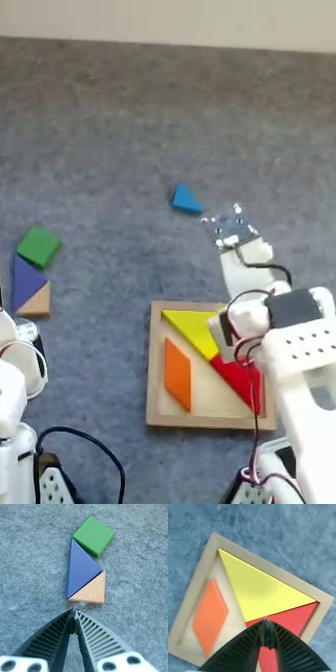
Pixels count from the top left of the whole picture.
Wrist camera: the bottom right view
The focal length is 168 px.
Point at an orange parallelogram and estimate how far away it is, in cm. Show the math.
Pixel: (210, 615)
Edges: (197, 612), (224, 622)
Apparent size = sqrt((224 - 197)^2 + (622 - 612)^2) = 29 px
Actual size: about 2.8 cm
Depth = focal length * actual size / apparent size = 168 * 2.8 / 29 = 16.2 cm
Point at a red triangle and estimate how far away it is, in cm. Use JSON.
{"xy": [293, 619], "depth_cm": 17.0}
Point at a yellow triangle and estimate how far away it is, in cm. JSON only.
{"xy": [260, 591], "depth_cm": 16.3}
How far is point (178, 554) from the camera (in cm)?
15.9
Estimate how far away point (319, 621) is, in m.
0.174
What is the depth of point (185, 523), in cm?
15.5
